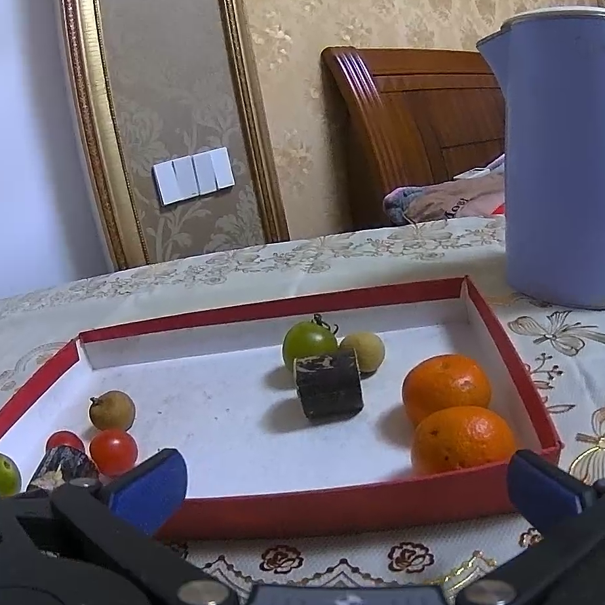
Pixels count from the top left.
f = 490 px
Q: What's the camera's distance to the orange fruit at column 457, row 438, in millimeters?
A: around 187 mm
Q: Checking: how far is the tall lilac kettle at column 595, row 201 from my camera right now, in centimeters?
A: around 32.1 cm
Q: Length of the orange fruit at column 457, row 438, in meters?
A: around 0.042 m
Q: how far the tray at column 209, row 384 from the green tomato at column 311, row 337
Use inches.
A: around 3.4 in
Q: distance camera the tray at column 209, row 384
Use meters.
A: around 0.331 m
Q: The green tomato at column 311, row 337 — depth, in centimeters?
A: around 30.1 cm
